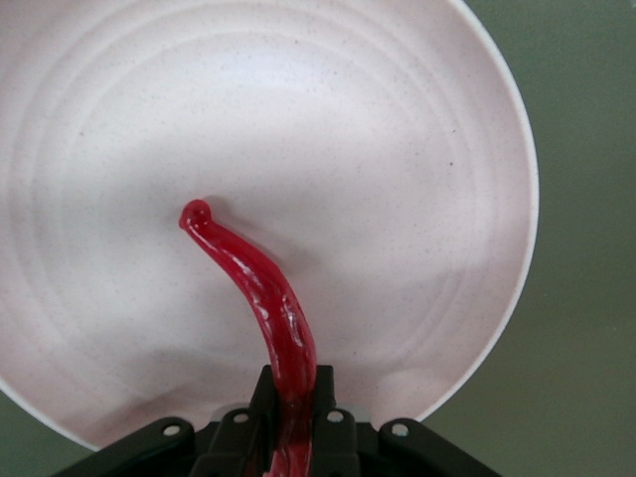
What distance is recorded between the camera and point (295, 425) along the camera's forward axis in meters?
0.140

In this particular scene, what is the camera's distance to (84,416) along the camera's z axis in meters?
0.142

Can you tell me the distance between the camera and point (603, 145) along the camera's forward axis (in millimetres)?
168

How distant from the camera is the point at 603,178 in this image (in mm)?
172

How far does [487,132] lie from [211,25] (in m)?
0.104

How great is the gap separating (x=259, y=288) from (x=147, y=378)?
6.3cm

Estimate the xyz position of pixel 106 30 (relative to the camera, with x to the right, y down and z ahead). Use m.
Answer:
(-0.068, -0.068, 0.122)

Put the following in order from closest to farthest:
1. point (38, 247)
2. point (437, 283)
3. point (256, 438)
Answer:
point (256, 438), point (38, 247), point (437, 283)

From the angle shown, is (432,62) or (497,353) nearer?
(432,62)

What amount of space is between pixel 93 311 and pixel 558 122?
204 mm

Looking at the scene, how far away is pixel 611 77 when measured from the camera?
0.162 m

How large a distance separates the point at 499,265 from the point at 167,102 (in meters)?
0.138

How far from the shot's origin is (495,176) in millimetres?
145

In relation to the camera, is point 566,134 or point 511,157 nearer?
point 511,157

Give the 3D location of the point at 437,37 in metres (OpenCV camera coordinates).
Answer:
(0.039, -0.070, 0.129)

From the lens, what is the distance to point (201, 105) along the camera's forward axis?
13.6 centimetres

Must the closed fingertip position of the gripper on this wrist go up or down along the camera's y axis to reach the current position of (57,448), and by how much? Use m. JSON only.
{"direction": "down", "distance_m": 0.027}

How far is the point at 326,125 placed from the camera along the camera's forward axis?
0.475 feet

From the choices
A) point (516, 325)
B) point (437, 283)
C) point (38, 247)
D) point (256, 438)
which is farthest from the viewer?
point (516, 325)

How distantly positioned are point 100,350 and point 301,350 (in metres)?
0.078

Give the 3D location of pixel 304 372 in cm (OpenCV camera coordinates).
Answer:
(-0.6, 4.7, 14.0)

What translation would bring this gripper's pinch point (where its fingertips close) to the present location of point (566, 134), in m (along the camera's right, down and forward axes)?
(0.116, -0.109, 0.001)

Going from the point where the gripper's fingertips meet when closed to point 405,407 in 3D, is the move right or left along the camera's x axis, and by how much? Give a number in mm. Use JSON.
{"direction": "right", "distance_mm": 46}

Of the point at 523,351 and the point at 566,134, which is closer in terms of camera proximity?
the point at 566,134

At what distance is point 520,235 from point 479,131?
0.137 ft

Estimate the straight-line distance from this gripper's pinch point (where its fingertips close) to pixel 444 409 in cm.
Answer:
7.8

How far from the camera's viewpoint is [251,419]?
0.117 m
